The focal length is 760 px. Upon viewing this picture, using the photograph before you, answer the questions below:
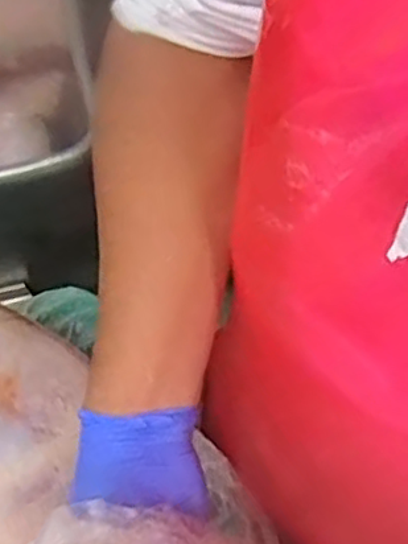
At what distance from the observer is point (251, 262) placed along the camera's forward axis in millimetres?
397

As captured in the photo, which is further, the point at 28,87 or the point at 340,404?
the point at 28,87

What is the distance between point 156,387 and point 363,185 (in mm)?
203

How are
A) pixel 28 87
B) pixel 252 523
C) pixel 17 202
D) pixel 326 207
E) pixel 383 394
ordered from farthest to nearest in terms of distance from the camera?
1. pixel 28 87
2. pixel 17 202
3. pixel 252 523
4. pixel 383 394
5. pixel 326 207

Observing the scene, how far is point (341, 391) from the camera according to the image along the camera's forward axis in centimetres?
37.1

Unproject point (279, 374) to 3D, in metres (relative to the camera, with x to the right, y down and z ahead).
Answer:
(0.041, 0.057, 0.436)

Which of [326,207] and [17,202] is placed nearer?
[326,207]

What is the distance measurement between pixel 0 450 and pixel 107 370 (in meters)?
0.131

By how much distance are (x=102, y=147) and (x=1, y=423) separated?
216 millimetres

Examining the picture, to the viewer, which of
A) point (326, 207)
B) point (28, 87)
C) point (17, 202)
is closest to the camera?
point (326, 207)

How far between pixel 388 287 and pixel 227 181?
156 millimetres

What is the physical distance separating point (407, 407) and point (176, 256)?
155 mm

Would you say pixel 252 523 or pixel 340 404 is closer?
pixel 340 404

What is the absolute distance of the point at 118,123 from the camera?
16.69 inches

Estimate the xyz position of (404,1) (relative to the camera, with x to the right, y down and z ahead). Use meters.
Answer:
(0.059, -0.080, 0.226)

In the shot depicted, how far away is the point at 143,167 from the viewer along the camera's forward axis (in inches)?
16.52

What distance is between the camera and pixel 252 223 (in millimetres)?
377

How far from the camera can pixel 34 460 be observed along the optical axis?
514 millimetres

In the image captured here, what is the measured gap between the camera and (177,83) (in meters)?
0.416

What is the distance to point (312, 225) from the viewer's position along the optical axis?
321 millimetres

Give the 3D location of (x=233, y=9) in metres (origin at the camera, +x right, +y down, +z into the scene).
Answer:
(0.014, -0.127, 0.365)

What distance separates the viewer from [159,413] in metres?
0.436
